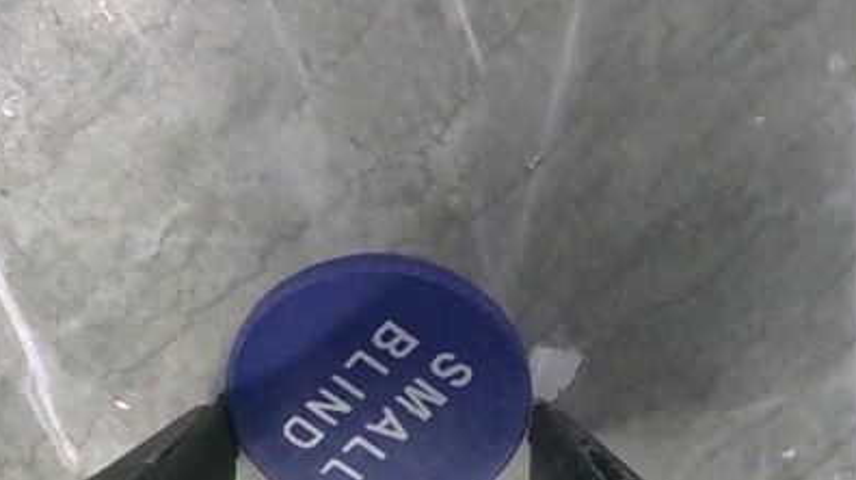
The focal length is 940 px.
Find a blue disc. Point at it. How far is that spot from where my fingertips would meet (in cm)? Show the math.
Where the fingertips would meet: at (378, 422), depth ≈ 14.9 cm
Blue disc: at (379, 383), depth ≈ 14.2 cm
Forward = object depth - fingertip depth = 14.2 - 14.9 = -0.7 cm
Right of the fingertips ≈ 0.0 cm
Down from the fingertips ≈ -0.7 cm
Total distance = √(forward² + right² + down²) = √((-0.7)² + 0.0² + (-0.7)²) = 1.0 cm
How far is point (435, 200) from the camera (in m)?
0.133
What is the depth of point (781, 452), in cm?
15.4
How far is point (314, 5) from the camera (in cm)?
12.0
